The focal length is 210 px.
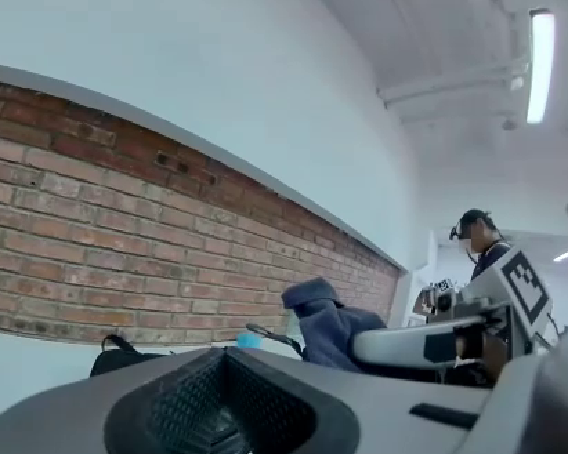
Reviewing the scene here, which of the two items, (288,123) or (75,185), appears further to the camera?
(288,123)

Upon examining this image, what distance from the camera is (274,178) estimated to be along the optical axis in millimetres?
767

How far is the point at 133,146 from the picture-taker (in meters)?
0.501

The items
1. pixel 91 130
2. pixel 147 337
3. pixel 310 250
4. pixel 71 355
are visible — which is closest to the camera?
pixel 71 355

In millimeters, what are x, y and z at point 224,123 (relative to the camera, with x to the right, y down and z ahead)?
(-165, -320, 588)

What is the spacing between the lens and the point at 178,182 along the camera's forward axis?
618mm

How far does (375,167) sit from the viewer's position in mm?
1519

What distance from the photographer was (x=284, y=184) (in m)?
0.799

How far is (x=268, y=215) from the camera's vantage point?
0.931 m

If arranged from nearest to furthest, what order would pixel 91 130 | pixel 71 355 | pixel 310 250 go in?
pixel 71 355 → pixel 91 130 → pixel 310 250

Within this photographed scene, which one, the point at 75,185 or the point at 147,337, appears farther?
the point at 147,337

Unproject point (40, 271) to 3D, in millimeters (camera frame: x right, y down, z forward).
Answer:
(-617, 103, 293)

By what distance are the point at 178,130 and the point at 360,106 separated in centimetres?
132.8

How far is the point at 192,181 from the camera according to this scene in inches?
25.82

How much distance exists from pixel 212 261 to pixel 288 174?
17.09 inches

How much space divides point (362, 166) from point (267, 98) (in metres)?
0.830

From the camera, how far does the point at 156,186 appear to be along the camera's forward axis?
1.839 feet

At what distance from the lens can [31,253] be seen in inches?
10.88

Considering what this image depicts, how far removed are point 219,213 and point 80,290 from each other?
1.734ft

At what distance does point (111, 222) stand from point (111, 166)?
0.557ft

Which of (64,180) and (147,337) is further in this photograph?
(147,337)

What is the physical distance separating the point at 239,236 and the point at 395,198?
66.65 inches

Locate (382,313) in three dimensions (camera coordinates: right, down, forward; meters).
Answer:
(1.258, 1.031, 2.480)
